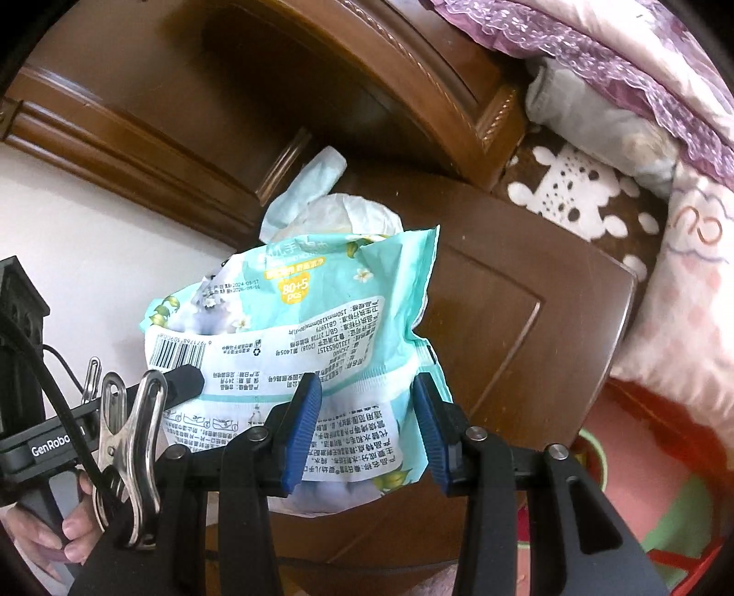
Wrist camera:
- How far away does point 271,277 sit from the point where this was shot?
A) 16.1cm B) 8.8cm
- A
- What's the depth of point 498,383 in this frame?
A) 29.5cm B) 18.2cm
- B
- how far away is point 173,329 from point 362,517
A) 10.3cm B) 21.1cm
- B
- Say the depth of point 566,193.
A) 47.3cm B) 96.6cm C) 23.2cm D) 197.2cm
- C
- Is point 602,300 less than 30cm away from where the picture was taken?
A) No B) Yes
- B
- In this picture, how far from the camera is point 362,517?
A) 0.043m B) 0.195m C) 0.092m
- B
